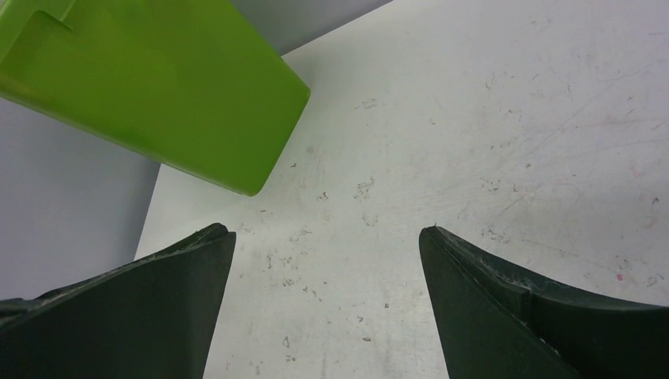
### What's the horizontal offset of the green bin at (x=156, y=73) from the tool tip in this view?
0.211 meters to the left or so.

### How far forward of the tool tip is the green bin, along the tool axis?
0.295 meters forward.

